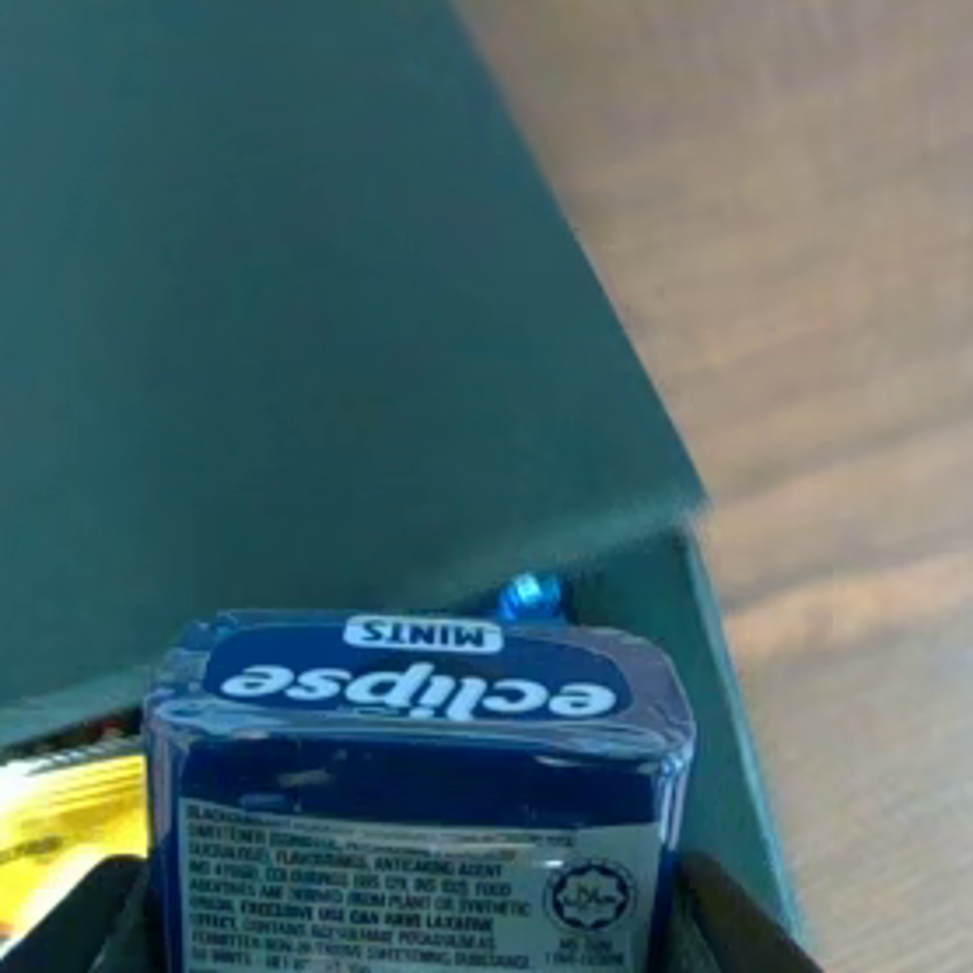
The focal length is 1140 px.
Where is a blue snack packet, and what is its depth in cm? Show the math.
Pixel: (421, 768)
Edges: (155, 876), (666, 876)
Size in the image = 666 - 155 = 511 px
True size ≈ 3.7 cm
Depth = focal length · true size / size in the image = 1140 · 3.7 / 511 = 8.3 cm
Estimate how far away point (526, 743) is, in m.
0.079
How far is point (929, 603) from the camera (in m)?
0.276
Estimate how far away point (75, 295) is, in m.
0.189
